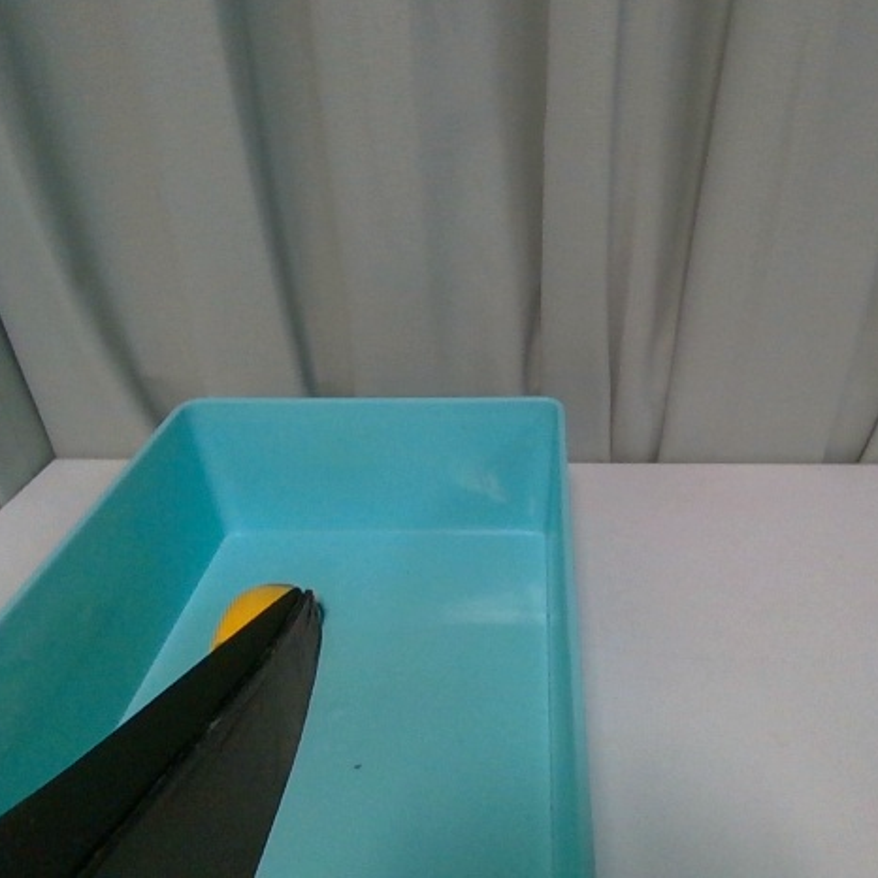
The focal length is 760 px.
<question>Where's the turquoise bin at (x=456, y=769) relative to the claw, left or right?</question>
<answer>left</answer>
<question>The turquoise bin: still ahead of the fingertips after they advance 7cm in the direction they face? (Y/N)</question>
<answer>Y.</answer>
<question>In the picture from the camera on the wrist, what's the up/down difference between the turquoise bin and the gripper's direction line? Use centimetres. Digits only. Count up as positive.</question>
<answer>-24.3</answer>
